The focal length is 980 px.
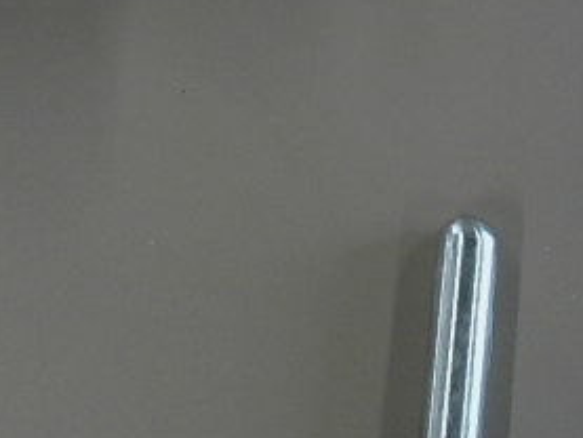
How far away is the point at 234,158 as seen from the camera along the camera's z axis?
1.296ft

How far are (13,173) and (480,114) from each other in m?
0.186

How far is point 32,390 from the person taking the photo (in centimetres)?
40.0

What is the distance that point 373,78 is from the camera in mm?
391

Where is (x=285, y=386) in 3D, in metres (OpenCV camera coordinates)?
(-0.002, 0.065, 0.391)

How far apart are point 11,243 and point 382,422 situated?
161mm

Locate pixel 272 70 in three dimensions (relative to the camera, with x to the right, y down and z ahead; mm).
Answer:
(-7, -60, 395)

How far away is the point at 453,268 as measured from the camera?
37.1cm

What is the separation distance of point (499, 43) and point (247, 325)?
5.95 inches

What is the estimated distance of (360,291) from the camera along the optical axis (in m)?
0.389

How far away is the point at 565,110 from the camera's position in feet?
1.256

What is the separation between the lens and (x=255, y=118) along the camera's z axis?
0.395 m

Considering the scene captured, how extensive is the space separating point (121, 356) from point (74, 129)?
0.091 m

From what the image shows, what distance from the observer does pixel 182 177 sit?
39.7cm

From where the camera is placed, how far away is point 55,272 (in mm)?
401

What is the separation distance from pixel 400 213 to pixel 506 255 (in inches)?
1.78

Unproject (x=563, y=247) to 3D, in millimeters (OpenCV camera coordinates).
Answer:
(108, 12, 382)

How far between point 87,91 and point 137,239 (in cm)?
6.2
